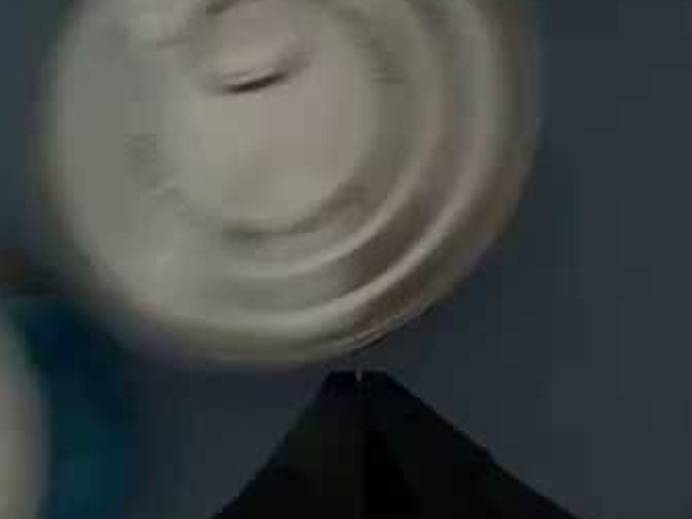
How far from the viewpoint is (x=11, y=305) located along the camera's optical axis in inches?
5.46

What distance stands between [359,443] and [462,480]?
13mm

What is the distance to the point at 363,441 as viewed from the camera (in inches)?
3.06

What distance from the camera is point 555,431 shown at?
0.13m

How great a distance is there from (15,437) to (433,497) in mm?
83

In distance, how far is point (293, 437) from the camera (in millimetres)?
78

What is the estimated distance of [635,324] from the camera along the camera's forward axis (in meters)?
0.13

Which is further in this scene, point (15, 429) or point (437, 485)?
point (15, 429)

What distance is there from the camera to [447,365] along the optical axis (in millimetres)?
135

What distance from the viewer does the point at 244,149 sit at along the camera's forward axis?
0.429 ft

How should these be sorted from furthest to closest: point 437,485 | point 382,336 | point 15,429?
point 382,336 > point 15,429 > point 437,485

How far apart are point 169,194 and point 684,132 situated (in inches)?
3.87

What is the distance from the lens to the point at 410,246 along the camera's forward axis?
134 millimetres

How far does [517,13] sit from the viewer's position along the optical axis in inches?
5.41

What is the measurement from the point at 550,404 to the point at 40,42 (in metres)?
0.14

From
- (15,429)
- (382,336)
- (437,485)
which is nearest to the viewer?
(437,485)

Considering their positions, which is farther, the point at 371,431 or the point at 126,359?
the point at 126,359

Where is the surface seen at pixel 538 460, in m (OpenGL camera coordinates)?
(0.037, -0.039, -0.132)

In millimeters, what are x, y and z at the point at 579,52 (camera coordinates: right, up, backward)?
(45, 40, -135)

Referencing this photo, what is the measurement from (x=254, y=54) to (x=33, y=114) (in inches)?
2.28

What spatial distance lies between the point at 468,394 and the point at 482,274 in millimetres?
24

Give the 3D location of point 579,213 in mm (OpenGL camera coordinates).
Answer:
(45, 9, -133)
